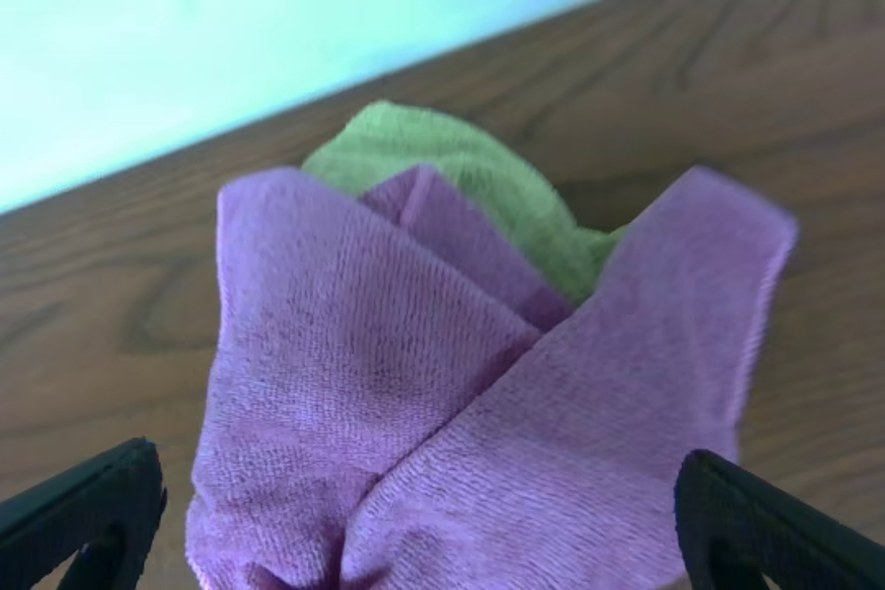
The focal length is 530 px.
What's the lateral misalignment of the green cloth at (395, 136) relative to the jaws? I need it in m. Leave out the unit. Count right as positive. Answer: -0.01
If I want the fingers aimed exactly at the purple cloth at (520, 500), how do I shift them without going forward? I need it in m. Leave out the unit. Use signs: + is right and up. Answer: (0.03, -0.05)
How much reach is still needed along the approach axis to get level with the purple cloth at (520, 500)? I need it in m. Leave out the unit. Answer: 0.04
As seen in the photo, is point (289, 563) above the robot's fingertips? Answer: no
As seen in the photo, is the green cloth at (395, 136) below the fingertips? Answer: no
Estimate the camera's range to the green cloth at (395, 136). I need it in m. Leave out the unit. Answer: 0.24
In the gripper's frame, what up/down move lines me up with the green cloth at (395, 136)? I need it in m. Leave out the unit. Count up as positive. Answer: 0.04
